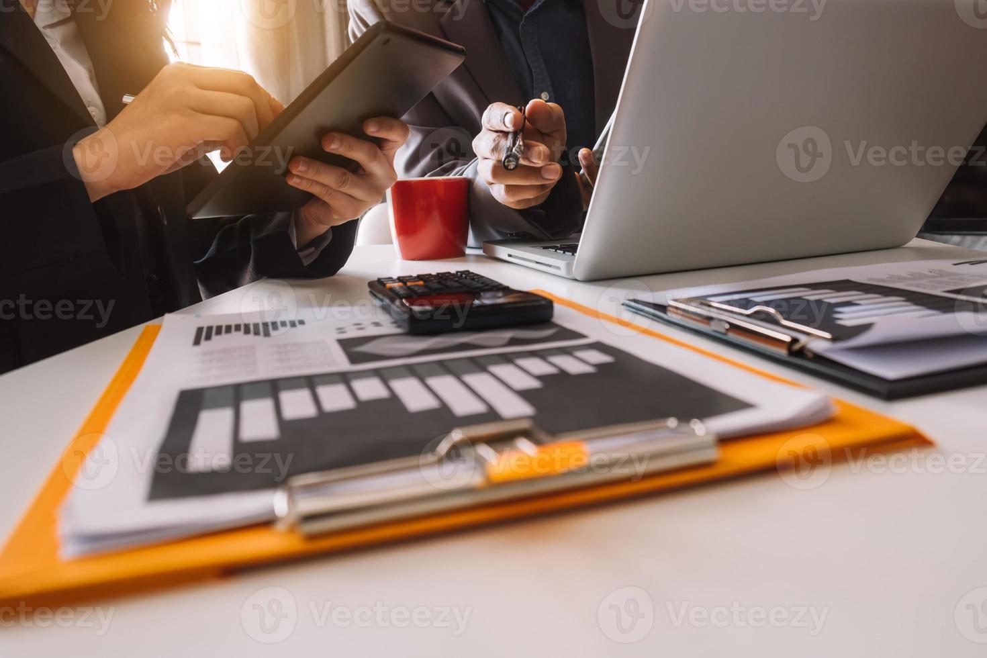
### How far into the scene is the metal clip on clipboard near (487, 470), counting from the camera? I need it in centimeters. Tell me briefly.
Roughly 19.4 centimetres.

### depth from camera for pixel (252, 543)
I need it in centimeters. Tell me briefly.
It's roughly 18.0 centimetres from the lens.

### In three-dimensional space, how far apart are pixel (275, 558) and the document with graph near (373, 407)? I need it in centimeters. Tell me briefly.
About 6.4 centimetres.

